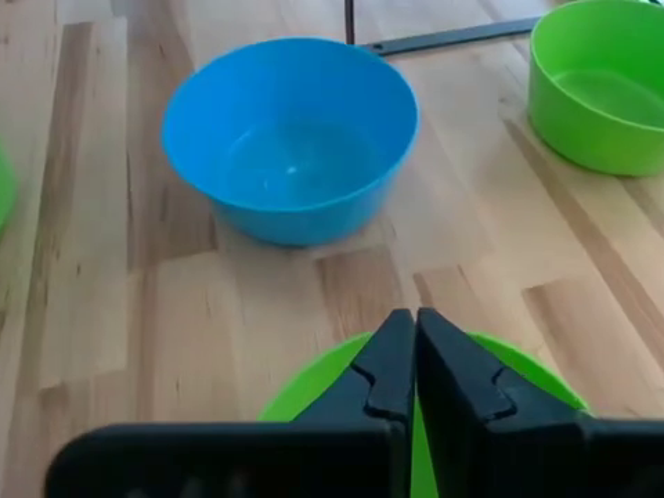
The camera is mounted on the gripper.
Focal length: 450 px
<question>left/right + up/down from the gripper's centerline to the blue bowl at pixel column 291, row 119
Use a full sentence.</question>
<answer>To line the gripper up with the blue bowl at pixel column 291, row 119, it should move 6.1 cm left and 3.5 cm up.</answer>
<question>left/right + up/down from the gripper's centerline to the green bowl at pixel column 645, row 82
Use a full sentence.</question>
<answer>To line the gripper up with the green bowl at pixel column 645, row 82, it should move 16.7 cm right and 5.7 cm up.</answer>
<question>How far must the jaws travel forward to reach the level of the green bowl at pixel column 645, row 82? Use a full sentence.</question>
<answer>Ignoring sideways offset, the green bowl at pixel column 645, row 82 is ahead of the fingertips along the tool axis by 21.6 cm.</answer>
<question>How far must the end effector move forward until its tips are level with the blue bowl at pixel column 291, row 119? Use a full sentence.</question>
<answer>Along where the gripper points, the separation between its tips and the blue bowl at pixel column 291, row 119 is 18.2 cm.</answer>
